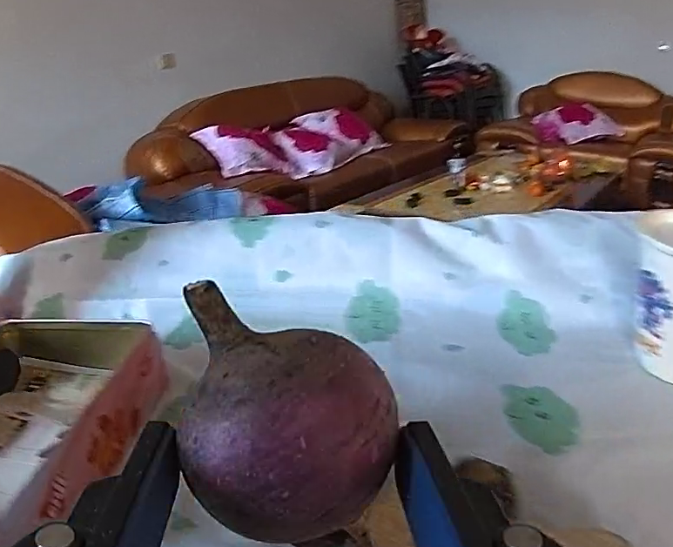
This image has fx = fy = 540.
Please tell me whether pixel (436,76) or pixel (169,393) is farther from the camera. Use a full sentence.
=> Comparing how far pixel (436,76) and pixel (169,393) are from the camera, the farther is pixel (436,76).
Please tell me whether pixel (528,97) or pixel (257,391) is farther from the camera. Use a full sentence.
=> Comparing how far pixel (528,97) and pixel (257,391) are from the camera, the farther is pixel (528,97).
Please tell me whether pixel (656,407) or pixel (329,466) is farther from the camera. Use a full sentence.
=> Comparing how far pixel (656,407) and pixel (329,466) are from the camera, the farther is pixel (656,407).
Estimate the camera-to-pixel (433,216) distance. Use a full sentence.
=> In camera coordinates, pixel (433,216) has a depth of 173.1 centimetres.
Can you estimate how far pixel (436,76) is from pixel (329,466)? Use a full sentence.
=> A string stretched from pixel (329,466) to pixel (436,76) would measure 424.7 centimetres.
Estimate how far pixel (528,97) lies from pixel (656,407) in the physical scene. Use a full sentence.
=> A straight line from pixel (656,407) to pixel (528,97) would be 386.3 centimetres long.
